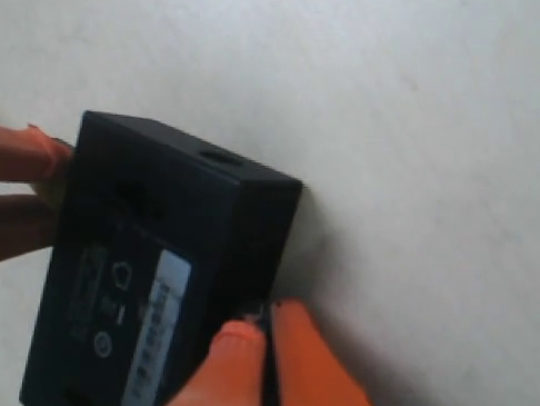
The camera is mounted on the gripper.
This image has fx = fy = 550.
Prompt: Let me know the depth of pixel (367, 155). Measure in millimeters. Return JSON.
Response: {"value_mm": 115}

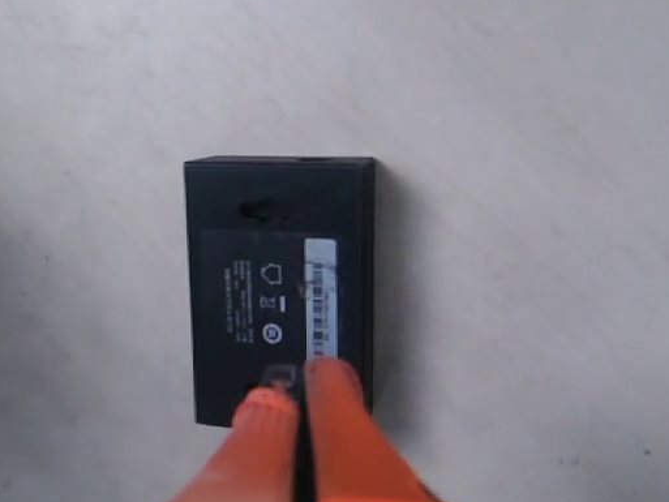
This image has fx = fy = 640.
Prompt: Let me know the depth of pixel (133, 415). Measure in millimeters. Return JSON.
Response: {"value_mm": 228}

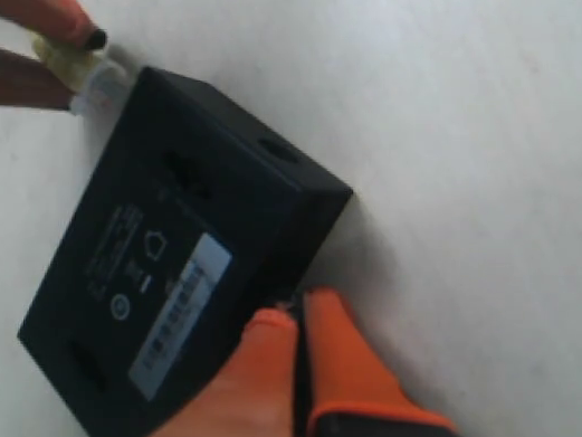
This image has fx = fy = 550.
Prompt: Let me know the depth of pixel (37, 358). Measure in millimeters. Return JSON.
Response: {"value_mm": 139}

